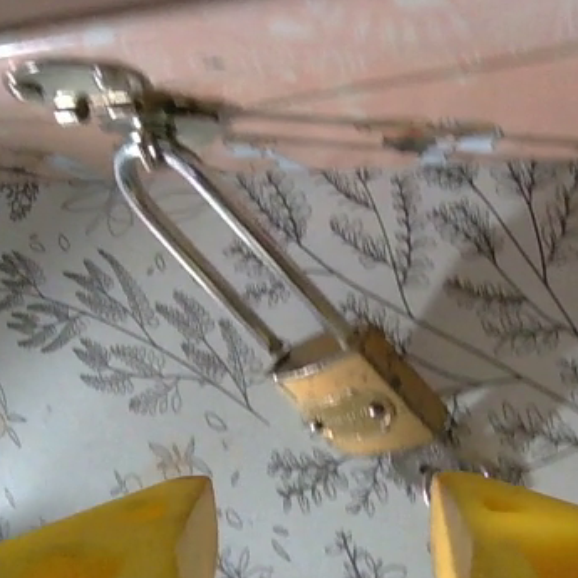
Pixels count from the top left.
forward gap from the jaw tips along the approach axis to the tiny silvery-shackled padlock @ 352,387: 0.034 m
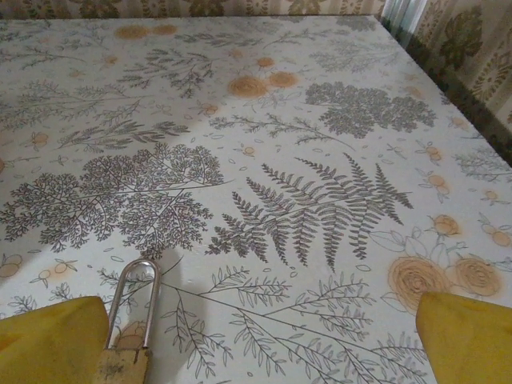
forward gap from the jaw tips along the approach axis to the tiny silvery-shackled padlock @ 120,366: 0.031 m
